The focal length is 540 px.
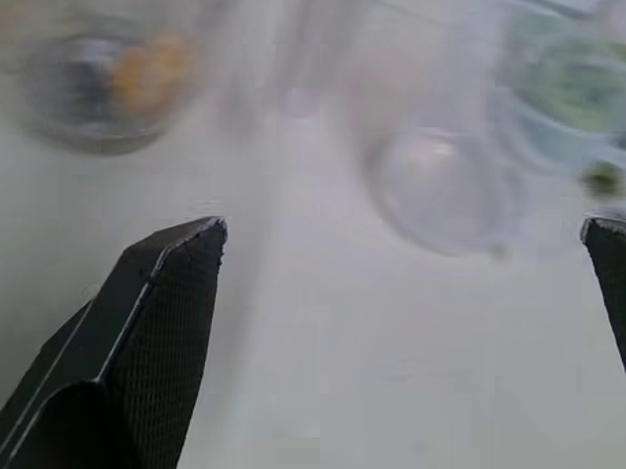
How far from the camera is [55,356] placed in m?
0.06

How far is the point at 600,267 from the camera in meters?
0.09

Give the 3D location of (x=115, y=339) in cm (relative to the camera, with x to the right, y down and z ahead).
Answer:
(-2.2, 1.2, 6.1)

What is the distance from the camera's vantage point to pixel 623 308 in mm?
87

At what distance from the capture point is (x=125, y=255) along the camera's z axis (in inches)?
2.94

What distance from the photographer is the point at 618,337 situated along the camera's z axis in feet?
0.30

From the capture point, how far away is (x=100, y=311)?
65 mm

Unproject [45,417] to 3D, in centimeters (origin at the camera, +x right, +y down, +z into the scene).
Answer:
(-2.6, 1.8, 5.4)

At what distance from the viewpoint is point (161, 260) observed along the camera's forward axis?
0.07 metres

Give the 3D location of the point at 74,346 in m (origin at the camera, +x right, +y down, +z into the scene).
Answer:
(-0.026, 0.012, 0.060)

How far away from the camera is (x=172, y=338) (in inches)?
2.90

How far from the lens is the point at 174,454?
0.07 metres
